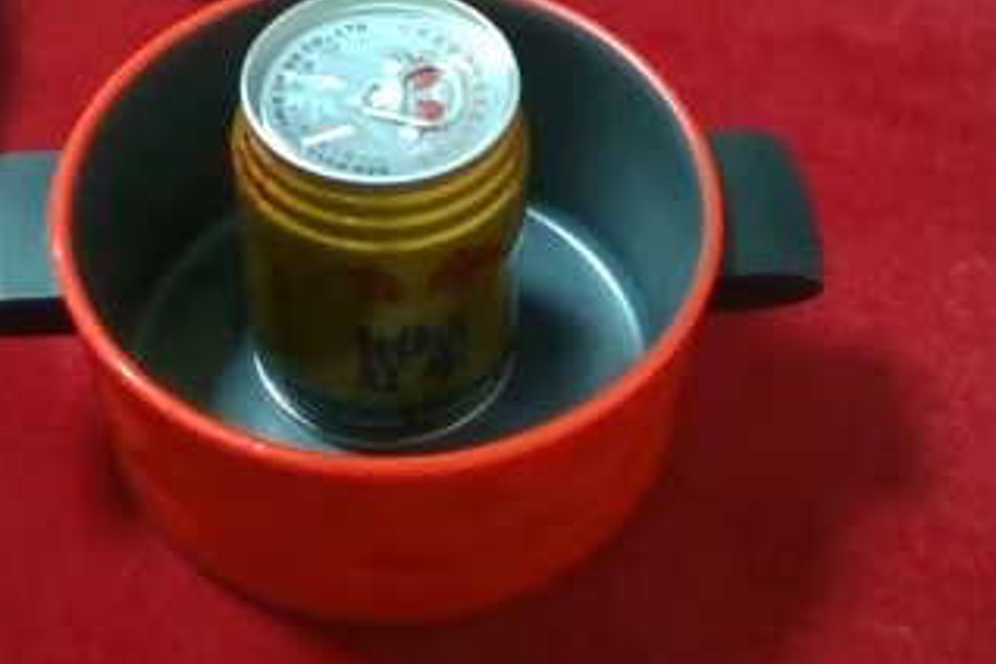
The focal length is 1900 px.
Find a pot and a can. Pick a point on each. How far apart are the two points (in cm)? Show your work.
Pot: pixel (396, 502), depth: about 37.2 cm
Can: pixel (377, 217), depth: about 38.9 cm
Offset across the image: about 5.5 cm
Depth offset = 38.9 - 37.2 = 1.7 cm
Distance = sqrt(offset across the image^2 + depth offset^2) = sqrt(5.5^2 + 1.7^2) = 5.8 cm
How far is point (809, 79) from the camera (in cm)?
53.4
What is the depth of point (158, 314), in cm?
47.3
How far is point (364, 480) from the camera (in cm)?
36.6
